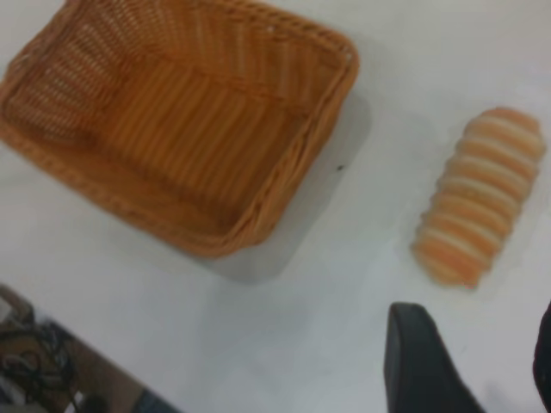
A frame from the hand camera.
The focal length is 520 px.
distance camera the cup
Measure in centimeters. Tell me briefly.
I don't see any cup in this image.
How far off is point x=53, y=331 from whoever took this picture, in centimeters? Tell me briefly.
The distance from the camera to point x=53, y=331 is 149.9 cm.
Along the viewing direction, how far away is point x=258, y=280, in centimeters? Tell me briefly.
The camera's distance to point x=258, y=280 comes out to 44.8 cm.
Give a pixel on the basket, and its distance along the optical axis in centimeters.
x=216, y=246, 36.5 cm
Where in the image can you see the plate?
I don't see the plate anywhere in the frame.
